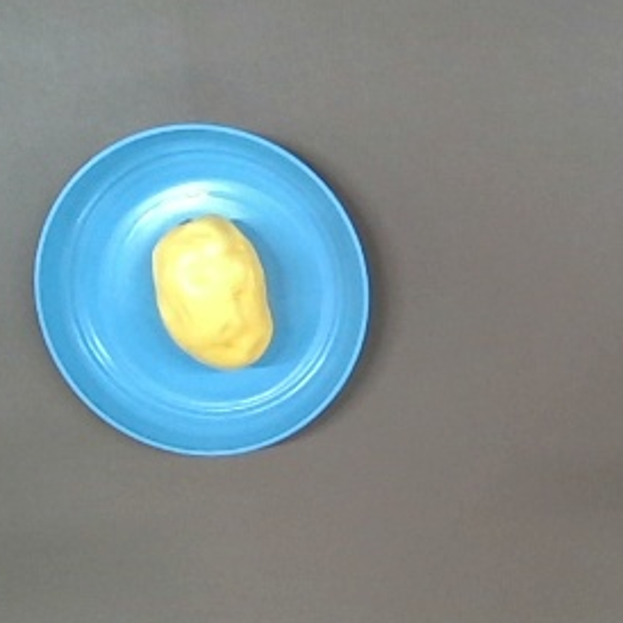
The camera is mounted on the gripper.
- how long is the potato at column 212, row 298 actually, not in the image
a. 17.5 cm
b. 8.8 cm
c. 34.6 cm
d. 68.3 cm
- b.
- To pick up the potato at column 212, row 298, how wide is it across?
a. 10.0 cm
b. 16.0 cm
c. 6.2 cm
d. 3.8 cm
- c.
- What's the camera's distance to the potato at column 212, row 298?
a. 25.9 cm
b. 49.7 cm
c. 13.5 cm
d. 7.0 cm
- b.
